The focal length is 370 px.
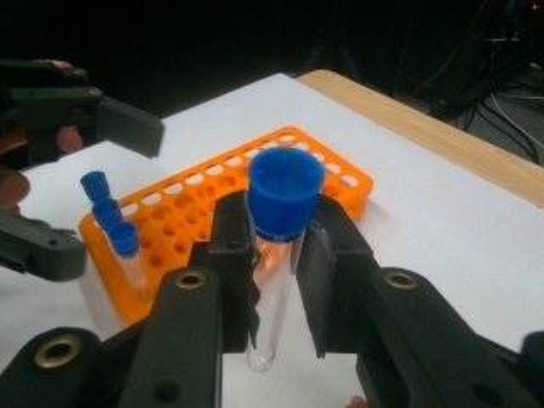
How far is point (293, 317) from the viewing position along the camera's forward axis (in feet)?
0.984

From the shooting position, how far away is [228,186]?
35.3cm

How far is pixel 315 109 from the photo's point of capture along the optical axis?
52.6 centimetres

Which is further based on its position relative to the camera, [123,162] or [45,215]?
[123,162]

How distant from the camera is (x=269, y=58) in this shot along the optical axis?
4.762ft

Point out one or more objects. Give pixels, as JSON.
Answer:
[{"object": "clear test tube", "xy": [269, 298]}]

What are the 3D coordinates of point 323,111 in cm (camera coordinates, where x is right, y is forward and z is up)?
(7.1, 52.3, 12.9)

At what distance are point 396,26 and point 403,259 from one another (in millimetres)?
1319

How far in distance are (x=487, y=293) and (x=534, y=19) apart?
1874mm

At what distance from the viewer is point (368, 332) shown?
0.246 feet

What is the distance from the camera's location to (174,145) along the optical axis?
1.538 ft

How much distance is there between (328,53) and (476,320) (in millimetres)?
1435

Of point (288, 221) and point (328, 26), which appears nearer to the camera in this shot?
point (288, 221)

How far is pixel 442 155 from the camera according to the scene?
480mm

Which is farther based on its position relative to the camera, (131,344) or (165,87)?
(165,87)

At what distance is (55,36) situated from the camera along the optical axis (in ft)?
2.736

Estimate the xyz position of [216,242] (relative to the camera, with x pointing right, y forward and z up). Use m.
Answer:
(-0.012, 0.078, -0.008)

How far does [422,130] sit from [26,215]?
19.80 inches
